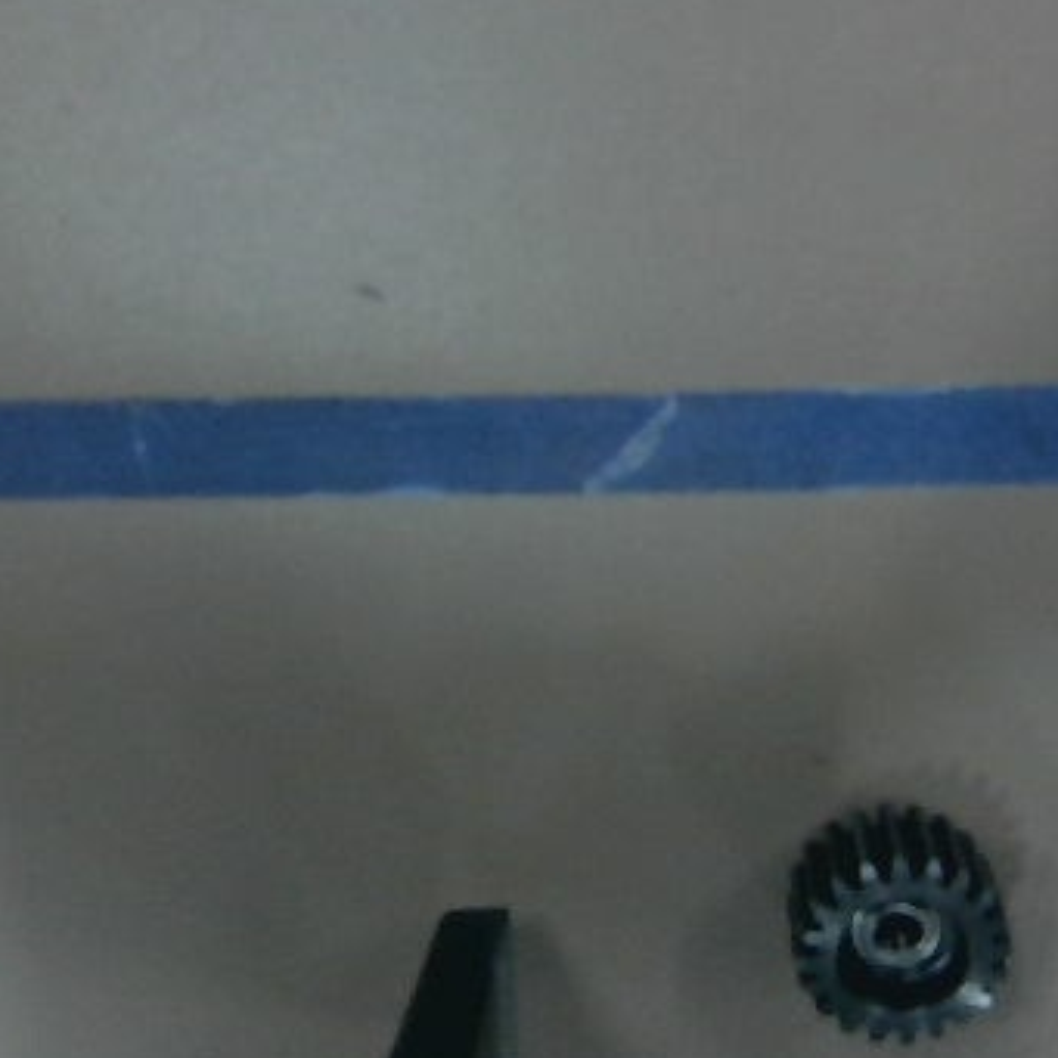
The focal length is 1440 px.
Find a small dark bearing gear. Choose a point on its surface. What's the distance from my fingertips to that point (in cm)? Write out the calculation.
Where the fingertips would meet: at (786, 978), depth ~ 16.0 cm
Small dark bearing gear: at (898, 913), depth ~ 14.7 cm
Forward = object depth - fingertip depth = 14.7 - 16.0 = -1.3 cm
Right of the fingertips ~ 1.0 cm
Down from the fingertips ~ -1.1 cm
Straight-line distance = sqrt(forward**2 + right**2 + down**2) = sqrt((-1.3)**2 + 1.0**2 + (-1.1)**2) = 2.0 cm
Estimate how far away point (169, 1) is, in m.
0.128
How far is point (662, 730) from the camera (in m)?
0.148
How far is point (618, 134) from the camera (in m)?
0.131
